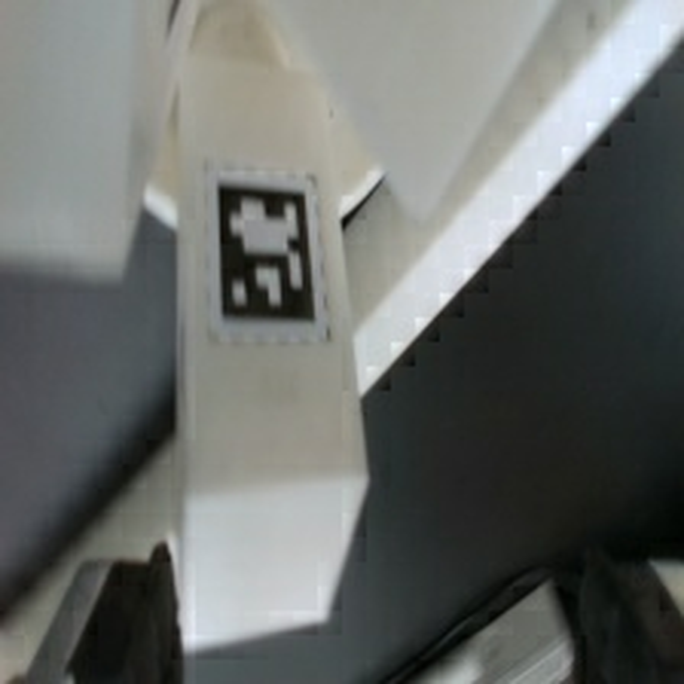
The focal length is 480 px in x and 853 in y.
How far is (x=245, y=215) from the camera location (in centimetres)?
10.7

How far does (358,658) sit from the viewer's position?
1.317 ft

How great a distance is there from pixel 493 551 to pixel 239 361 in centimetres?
32.0

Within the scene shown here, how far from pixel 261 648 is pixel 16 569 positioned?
16.2cm

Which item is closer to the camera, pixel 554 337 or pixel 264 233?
pixel 264 233

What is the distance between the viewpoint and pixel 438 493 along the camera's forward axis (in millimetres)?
311

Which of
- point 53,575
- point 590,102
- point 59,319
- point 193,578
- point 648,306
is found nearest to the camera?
point 193,578

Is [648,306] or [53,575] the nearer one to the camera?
[53,575]

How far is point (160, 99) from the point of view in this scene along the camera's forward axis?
7.1 cm

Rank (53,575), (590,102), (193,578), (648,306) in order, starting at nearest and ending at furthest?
(193,578) < (590,102) < (53,575) < (648,306)

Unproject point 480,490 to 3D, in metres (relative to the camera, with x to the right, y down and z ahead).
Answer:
(0.090, 0.058, 0.324)

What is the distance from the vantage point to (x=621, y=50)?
0.149 meters

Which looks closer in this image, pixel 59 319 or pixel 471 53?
pixel 471 53

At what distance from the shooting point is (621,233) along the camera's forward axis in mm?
241

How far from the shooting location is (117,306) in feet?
0.604

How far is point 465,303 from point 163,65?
186 millimetres

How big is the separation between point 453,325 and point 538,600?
0.264 m

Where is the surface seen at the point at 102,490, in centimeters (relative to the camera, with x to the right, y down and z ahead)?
(-11.5, 4.1, 22.8)

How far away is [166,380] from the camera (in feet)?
0.679

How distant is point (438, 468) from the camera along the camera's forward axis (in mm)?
298

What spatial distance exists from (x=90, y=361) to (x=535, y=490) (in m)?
0.286

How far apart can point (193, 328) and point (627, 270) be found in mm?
240

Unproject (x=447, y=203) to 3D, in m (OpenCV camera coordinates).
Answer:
(0.035, -0.026, 0.166)
